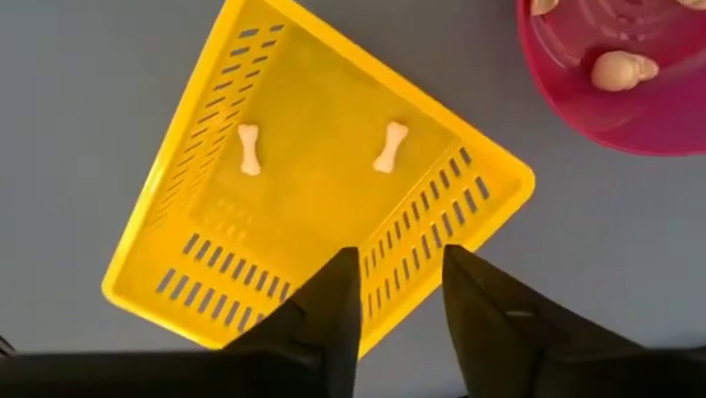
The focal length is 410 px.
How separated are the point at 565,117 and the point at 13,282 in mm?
327

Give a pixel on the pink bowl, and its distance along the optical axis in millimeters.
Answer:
(643,88), 163 millimeters

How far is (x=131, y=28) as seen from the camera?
179mm

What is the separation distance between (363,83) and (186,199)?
0.10m

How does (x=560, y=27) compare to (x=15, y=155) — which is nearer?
(x=560, y=27)

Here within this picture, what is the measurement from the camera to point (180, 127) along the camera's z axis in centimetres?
13.8

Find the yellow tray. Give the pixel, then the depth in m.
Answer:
(184, 151), 0.152 m

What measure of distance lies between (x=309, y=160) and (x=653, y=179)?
162 millimetres

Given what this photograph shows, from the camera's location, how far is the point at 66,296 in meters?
0.27

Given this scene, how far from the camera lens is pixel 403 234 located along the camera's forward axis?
196 mm

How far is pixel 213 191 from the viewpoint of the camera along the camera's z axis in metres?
0.21

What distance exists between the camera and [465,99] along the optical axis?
0.18 meters

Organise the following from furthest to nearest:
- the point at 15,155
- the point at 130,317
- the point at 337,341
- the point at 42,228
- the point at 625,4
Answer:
the point at 130,317, the point at 42,228, the point at 15,155, the point at 625,4, the point at 337,341

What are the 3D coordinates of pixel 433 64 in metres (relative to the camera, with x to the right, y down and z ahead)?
(0.034, -0.056, 0.174)

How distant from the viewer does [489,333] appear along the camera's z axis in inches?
2.99

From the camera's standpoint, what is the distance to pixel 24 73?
7.67 inches

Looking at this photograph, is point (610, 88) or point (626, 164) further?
point (626, 164)

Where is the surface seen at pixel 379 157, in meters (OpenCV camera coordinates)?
(0.012, -0.020, 0.195)

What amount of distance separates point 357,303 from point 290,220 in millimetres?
136
